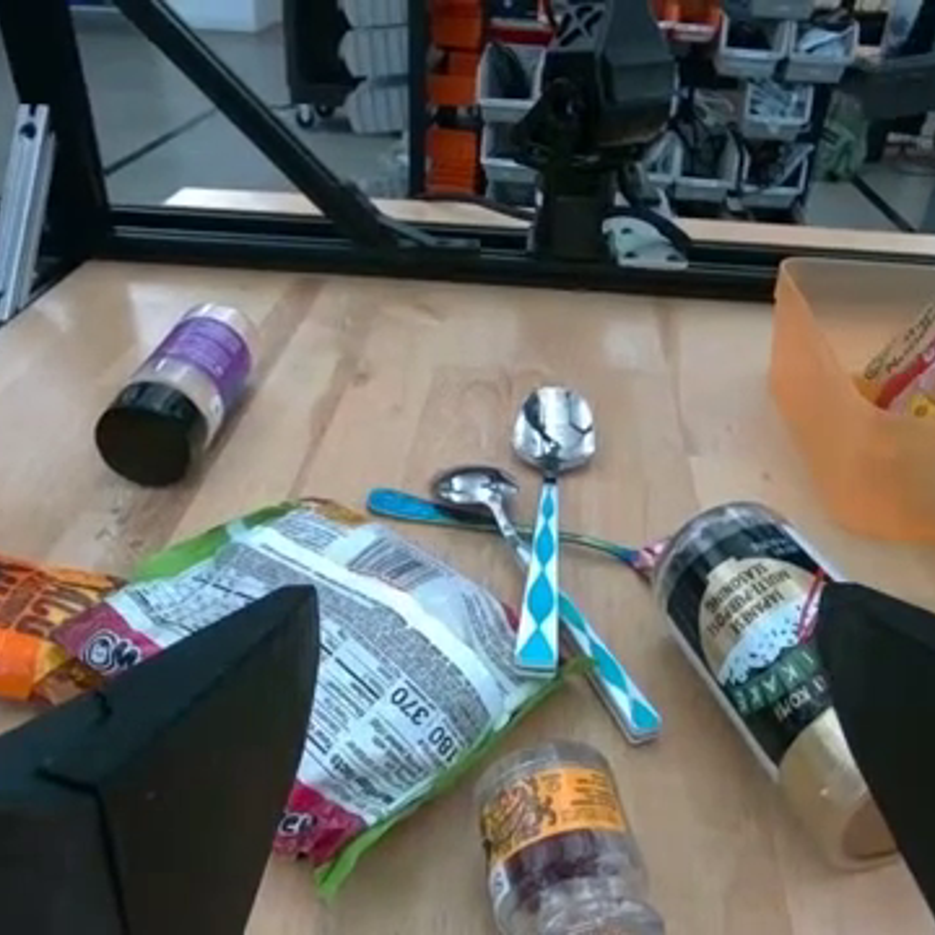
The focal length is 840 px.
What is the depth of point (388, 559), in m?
0.297
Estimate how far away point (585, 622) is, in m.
0.314
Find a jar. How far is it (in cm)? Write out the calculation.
Location: (564, 860)
Edge pixels: (487, 858), (630, 834)
Size in the image = √((630 − 487)² + (858 − 834)²) = 145 px
Real size ≈ 3.8 cm
Depth = focal length × real size / size in the image = 840 × 3.8 / 145 = 22.0 cm
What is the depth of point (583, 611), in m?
0.335
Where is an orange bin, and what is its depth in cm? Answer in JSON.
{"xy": [915, 479], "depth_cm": 35.9}
